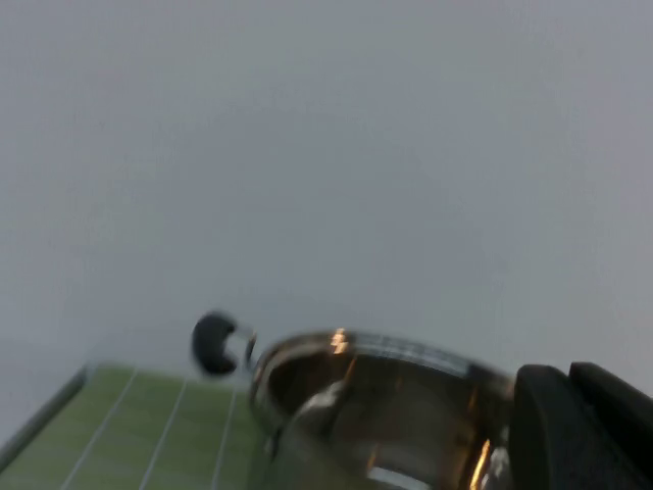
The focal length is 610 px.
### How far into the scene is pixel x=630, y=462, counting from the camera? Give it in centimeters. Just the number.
7.8

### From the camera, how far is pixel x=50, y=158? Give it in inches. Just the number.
20.0

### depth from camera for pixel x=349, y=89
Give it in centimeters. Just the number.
49.8

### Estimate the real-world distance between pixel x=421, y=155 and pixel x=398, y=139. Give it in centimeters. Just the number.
2.4

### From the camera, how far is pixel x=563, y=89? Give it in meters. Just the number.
0.497

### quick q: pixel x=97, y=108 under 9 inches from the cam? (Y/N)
N

